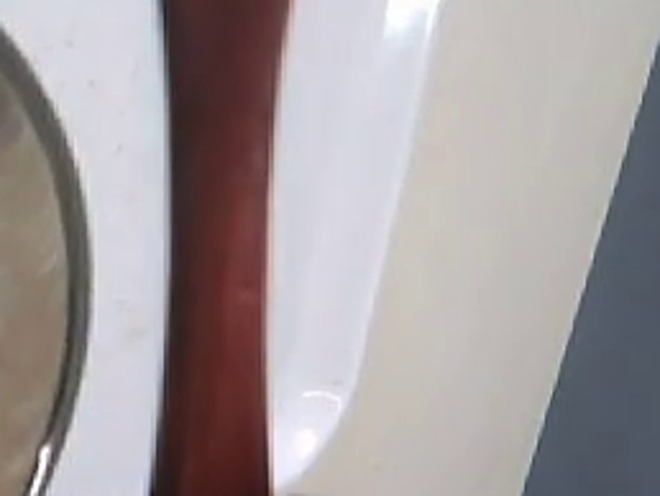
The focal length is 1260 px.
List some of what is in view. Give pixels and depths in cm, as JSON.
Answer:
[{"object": "spoon handle", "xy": [228, 205], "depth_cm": 9.6}, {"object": "tray", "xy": [413, 1], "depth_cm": 31.7}]

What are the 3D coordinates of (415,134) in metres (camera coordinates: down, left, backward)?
(-0.032, -0.024, -0.357)

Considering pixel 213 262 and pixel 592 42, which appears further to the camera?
pixel 592 42

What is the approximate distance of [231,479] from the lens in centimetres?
10.3

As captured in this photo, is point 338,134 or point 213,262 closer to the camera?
point 213,262

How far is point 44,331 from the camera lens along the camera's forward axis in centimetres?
16.8

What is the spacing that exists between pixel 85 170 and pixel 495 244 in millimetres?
215

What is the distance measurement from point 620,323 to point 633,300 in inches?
0.87

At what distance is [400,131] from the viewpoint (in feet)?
1.114

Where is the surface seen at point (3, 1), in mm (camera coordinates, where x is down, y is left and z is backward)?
(-42, 56, -212)

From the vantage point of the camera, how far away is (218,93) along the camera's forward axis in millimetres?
93

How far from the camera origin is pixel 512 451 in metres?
0.550

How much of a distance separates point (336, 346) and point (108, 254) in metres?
0.112

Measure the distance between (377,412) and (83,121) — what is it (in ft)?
0.679

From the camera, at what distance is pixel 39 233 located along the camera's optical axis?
160 millimetres

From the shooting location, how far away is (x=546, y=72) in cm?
40.8

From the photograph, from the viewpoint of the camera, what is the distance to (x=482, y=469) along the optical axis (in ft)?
1.737
